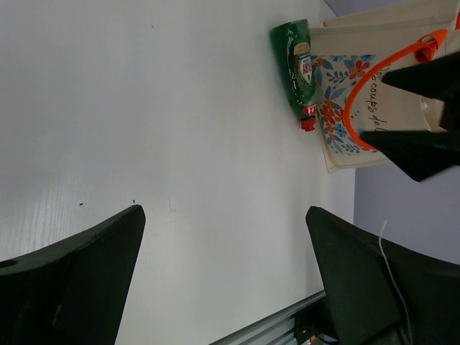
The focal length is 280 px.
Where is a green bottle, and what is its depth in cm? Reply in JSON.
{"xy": [290, 37], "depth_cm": 48.7}
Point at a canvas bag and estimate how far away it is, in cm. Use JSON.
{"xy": [347, 49], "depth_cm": 53.0}
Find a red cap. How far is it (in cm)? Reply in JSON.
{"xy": [307, 125], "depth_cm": 56.7}
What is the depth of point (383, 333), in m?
0.078
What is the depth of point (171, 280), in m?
0.366
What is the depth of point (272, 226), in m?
0.528
